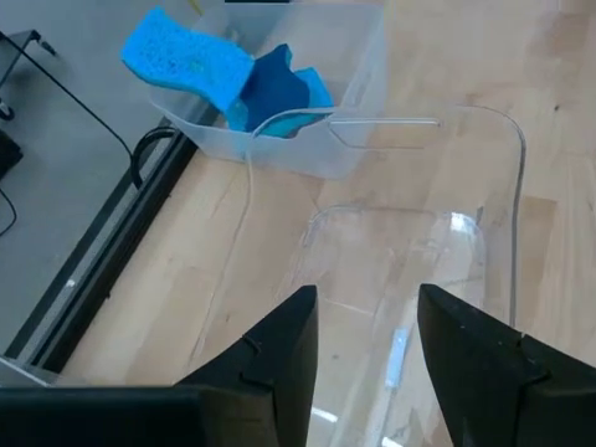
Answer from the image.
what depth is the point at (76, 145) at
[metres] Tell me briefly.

Somewhere near 2.000 m.

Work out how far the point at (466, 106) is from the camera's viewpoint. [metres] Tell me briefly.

Maybe 0.358 m.

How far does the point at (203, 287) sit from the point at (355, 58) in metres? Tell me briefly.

Best guess: 0.283 m.

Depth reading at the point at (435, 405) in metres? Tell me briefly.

0.253 m.

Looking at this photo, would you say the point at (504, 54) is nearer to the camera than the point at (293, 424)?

no

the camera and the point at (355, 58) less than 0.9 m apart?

yes

